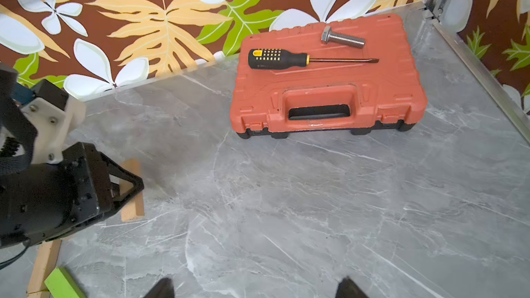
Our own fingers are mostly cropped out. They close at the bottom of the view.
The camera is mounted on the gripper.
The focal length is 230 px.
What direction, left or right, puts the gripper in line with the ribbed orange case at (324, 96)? Right
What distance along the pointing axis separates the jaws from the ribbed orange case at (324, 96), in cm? 28.0 cm
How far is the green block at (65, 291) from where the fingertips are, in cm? 37.3 cm
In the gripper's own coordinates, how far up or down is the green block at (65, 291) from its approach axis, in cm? Down: 21.5 cm
